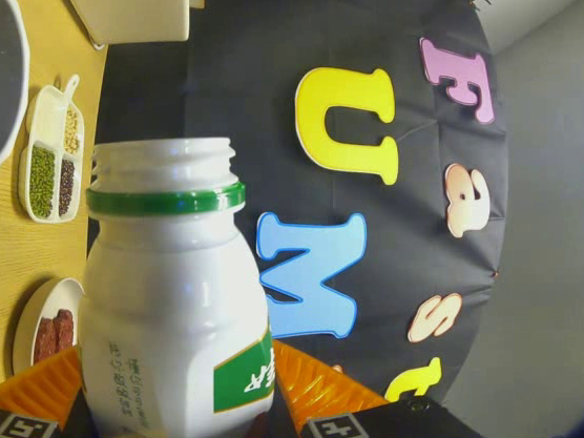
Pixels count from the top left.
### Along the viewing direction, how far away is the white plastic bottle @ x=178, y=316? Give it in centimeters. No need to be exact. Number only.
7

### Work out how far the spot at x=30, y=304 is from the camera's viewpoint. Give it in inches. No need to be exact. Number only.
9

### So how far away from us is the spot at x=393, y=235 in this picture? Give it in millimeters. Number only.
828

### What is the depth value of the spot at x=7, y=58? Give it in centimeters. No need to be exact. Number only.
7

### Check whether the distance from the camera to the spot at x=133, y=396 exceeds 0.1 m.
No.

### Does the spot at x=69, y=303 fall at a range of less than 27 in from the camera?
Yes.

